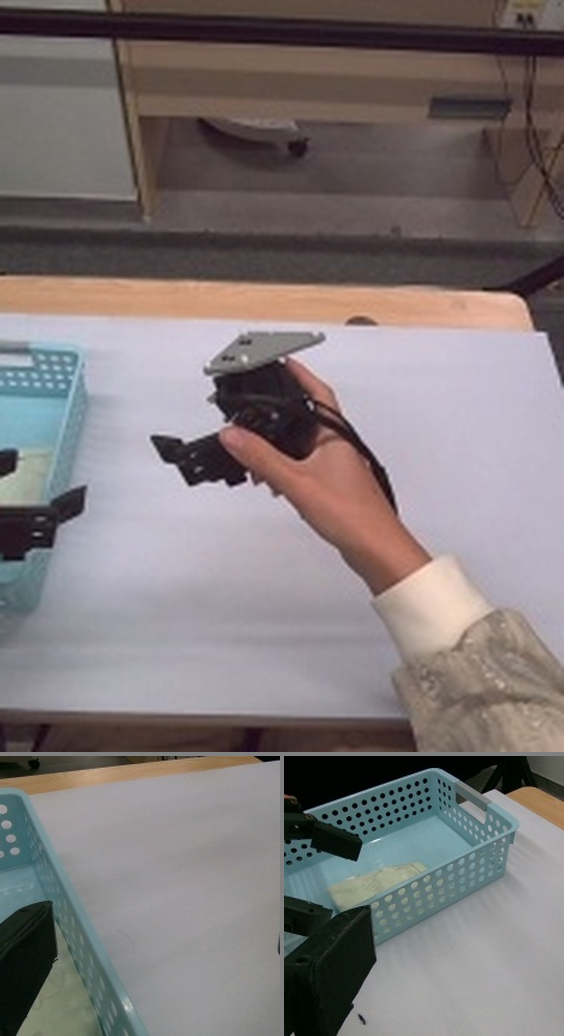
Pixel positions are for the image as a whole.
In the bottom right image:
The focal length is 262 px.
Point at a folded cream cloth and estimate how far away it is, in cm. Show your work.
Location: (375, 883)
Edges: (334, 899), (419, 863)
Span in the image = √((419 − 334)² + (899 − 863)²) = 92 px
Physical span ≈ 12.0 cm
Distance = focal length × physical span ÷ span in the image = 262 × 12.0 ÷ 92 = 34.2 cm
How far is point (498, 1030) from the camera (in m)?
0.243
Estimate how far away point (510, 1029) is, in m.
0.242
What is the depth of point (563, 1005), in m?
0.252
